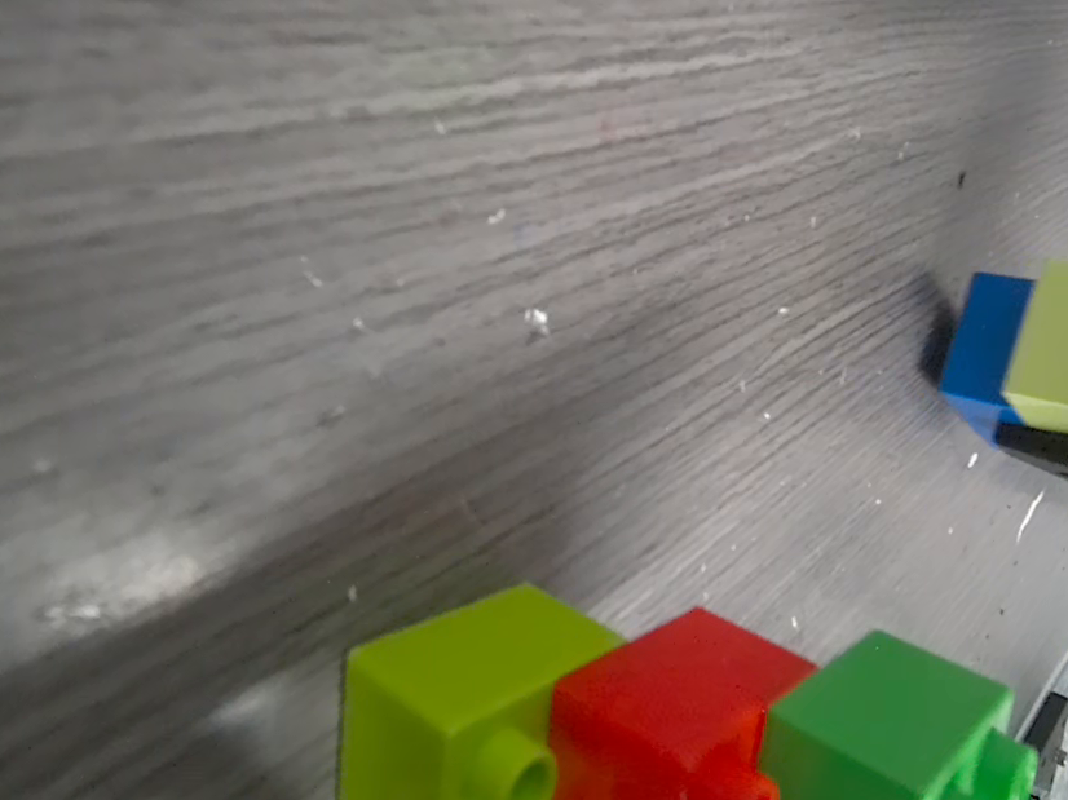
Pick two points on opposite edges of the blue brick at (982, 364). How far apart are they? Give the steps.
Physical span ≈ 3.9 cm
Opposite edges: (976, 430), (992, 275)
Apparent span = √((992 − 976)² + (430 − 275)²) = 156 px
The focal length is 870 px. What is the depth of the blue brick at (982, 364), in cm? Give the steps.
Depth = focal length × physical span / apparent span = 870 × 3.9 / 156 = 21.8 cm
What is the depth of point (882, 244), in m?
0.19
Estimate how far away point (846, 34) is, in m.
0.15
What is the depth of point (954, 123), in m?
0.20
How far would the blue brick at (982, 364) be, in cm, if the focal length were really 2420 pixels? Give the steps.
Depth = focal length × physical span / apparent span = 2420 × 3.9 / 156 = 60.5 cm
